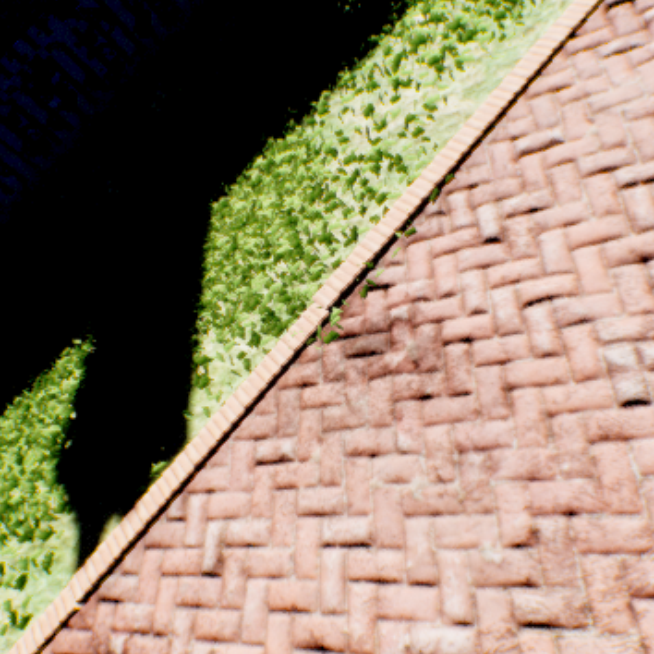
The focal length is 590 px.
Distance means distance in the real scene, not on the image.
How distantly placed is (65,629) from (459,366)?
3.07m

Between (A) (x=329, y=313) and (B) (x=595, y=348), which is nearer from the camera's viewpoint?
(B) (x=595, y=348)

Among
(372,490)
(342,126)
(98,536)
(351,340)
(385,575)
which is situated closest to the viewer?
(385,575)

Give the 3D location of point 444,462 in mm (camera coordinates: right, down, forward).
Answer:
(628, 723, 3151)

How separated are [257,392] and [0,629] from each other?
2.35 metres

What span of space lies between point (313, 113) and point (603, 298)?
3.13m

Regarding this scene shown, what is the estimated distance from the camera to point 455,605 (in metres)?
2.79

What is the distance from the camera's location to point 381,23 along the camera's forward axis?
5.31 m

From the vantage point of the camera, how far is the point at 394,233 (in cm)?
404

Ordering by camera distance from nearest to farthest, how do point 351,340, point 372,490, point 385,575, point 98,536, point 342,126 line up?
point 385,575 < point 372,490 < point 351,340 < point 98,536 < point 342,126

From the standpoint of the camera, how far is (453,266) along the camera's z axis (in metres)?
3.74

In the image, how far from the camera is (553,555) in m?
2.68

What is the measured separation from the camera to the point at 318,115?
202 inches

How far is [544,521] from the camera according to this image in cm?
277

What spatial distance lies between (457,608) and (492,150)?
289cm

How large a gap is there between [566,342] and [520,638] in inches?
57.4

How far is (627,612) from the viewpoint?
245 centimetres

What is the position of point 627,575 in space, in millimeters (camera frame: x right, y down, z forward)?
(1281, 1058, 2507)

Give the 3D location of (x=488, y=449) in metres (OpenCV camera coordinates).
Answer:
(0.84, 0.64, 3.06)

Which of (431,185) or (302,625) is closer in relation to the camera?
(302,625)

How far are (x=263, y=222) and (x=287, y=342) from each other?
1.21 m

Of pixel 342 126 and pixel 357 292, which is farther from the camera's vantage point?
pixel 342 126

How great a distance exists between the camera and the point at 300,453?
3640mm
